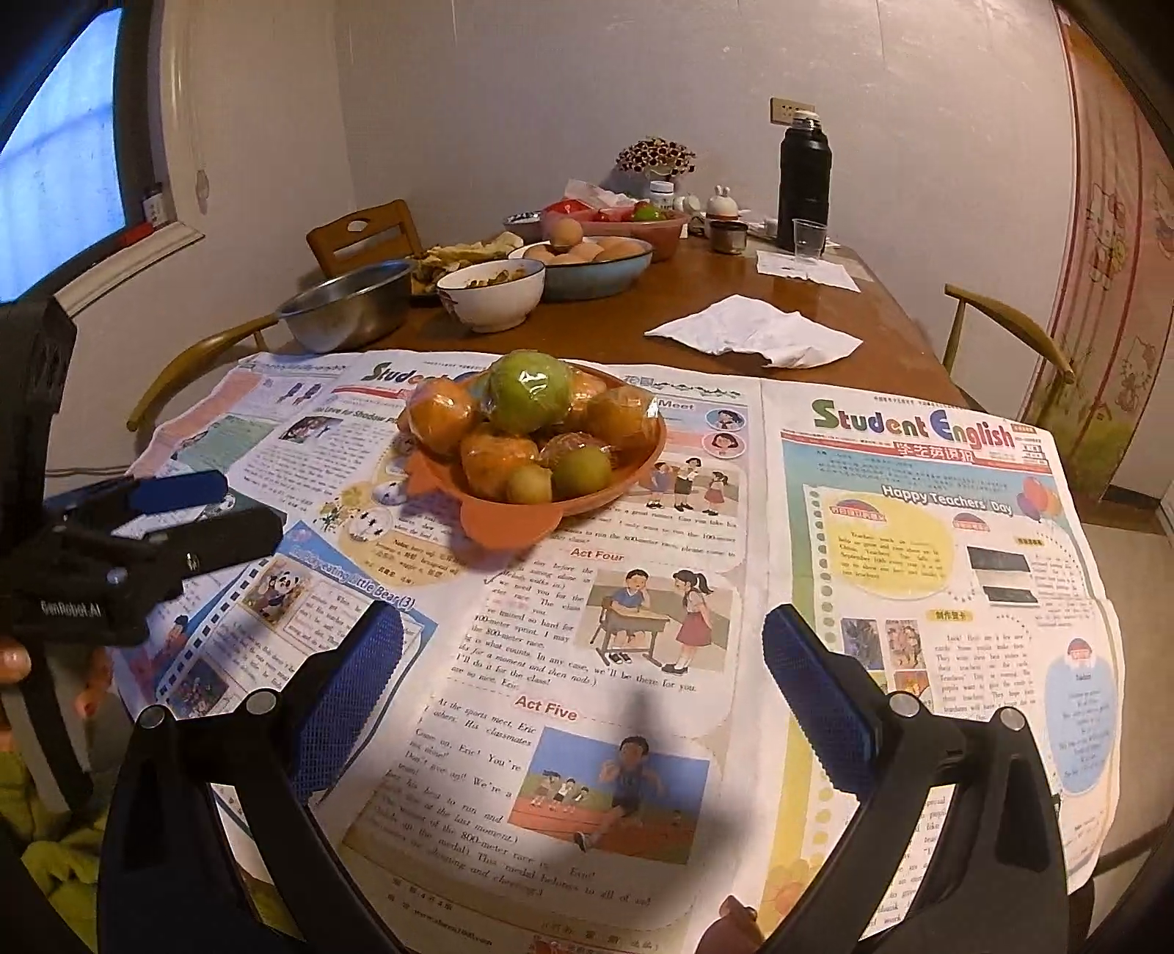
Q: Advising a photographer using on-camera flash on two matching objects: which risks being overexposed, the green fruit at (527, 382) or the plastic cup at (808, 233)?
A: The green fruit
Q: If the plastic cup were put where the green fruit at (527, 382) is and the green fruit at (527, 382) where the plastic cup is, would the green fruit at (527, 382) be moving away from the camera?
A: Yes
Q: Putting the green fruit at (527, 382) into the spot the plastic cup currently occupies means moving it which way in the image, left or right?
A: Right
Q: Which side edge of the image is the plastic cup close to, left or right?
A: Right
